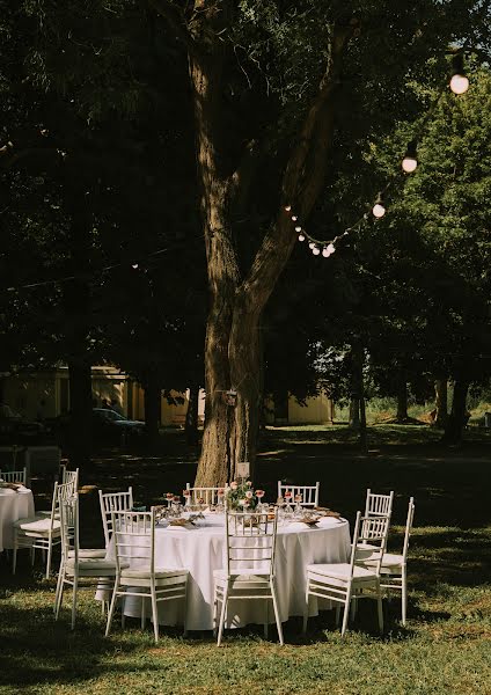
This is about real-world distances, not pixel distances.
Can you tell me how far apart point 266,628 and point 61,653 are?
68.7 inches

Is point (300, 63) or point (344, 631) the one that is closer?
point (344, 631)

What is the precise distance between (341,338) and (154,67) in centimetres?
1204

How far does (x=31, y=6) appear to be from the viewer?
1377 cm

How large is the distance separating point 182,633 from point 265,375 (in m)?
16.8

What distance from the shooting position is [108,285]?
20.0 metres

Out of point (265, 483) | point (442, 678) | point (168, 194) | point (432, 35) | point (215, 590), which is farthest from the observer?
point (265, 483)

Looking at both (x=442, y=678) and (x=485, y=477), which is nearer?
(x=442, y=678)

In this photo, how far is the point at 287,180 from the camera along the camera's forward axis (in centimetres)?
1379

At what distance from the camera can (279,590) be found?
9094mm

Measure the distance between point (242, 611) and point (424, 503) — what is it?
1088cm

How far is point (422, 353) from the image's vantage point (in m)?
33.7

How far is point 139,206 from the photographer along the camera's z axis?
18828 millimetres

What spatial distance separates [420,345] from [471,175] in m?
5.53

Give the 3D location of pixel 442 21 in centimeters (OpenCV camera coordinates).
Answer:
(234, -386, 1254)

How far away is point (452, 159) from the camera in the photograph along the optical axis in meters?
33.0

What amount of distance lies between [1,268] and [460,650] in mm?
13442

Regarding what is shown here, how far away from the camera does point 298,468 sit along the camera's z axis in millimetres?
27219

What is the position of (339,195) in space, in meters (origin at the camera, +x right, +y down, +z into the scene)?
(1.52, -2.45, 17.00)

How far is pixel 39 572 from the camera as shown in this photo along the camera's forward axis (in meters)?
12.0

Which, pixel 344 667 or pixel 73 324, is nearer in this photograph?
pixel 344 667

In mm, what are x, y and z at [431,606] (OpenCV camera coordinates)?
(1822, 2537, 10375)

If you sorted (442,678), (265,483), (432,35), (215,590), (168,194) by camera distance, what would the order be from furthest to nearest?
1. (265,483)
2. (168,194)
3. (432,35)
4. (215,590)
5. (442,678)
